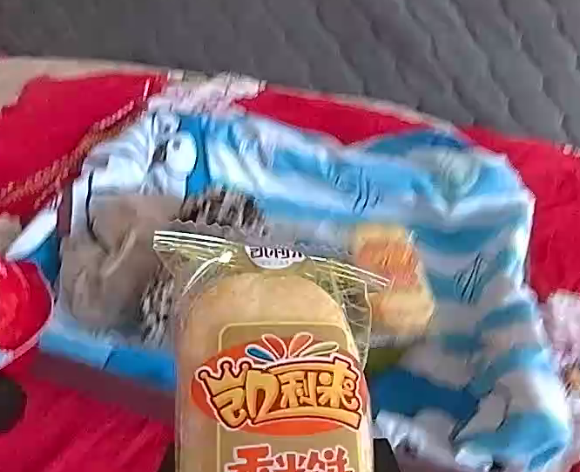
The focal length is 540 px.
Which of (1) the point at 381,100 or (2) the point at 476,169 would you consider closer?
(2) the point at 476,169

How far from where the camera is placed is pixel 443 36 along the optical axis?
21.65 inches

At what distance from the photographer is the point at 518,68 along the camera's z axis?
0.54 meters

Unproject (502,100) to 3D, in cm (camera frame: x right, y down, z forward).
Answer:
(24.1, -16.0, 56.7)

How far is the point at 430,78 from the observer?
57.9 centimetres

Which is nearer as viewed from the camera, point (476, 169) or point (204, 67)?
point (476, 169)

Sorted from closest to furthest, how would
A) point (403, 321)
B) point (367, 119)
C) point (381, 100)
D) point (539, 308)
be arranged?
1. point (403, 321)
2. point (539, 308)
3. point (367, 119)
4. point (381, 100)

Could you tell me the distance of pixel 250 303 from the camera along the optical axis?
0.11 m

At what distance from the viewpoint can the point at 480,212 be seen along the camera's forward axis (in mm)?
350

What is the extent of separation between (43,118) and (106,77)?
0.10m

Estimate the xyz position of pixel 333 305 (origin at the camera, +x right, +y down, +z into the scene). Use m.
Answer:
(0.009, 0.015, 0.111)

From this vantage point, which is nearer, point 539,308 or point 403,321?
point 403,321

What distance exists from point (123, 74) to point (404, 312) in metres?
0.45

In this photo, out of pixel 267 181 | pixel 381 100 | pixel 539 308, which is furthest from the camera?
pixel 381 100

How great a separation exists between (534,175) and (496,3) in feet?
0.70

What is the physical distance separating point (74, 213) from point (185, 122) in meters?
0.13

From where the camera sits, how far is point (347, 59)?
0.59 meters

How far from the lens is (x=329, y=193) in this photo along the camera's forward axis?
40.8 cm

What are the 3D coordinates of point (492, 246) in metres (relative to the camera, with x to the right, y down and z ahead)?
(0.129, 0.004, 0.325)

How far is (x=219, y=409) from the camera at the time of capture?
0.312 ft

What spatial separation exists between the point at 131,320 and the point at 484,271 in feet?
0.71

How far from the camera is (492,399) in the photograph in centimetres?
22.8

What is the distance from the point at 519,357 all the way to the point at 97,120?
43.5cm
